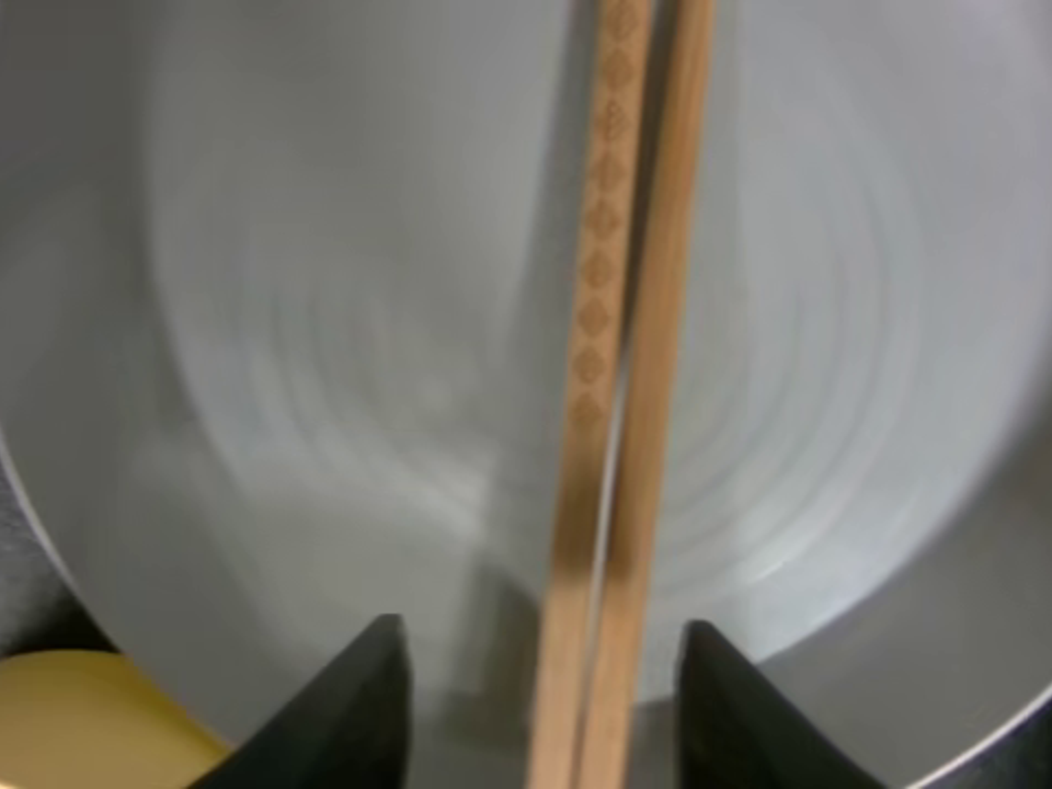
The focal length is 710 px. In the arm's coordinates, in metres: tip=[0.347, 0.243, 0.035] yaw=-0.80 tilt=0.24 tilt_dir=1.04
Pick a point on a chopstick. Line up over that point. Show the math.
Chopstick: pixel (597, 755)
Spot straight below the gripper: (537, 590)
Error right in the picture ≈ 0.010 m
Error up in the picture ≈ -0.027 m
Picture right, in the arm's axes = (cos(yaw), sin(yaw)) = (cos(-0.80), sin(-0.80)) = (0.697, -0.717)
Picture up, in the arm's axes = (-sin(yaw), cos(yaw)) = (0.717, 0.697)
Move = error right · picture right + error up · picture up = 0.010 · (0.697, -0.717) + (-0.027) · (0.717, 0.697) = (-0.012, -0.026) m
New position = tip + move = (0.347, 0.243) + (-0.012, -0.026) = (0.335, 0.217) m
Length of the move = √((-0.012)² + (-0.026)²) = 0.029 m
Already lined up (within 0.02 m)? 0.029 ≥ 0.02, so no
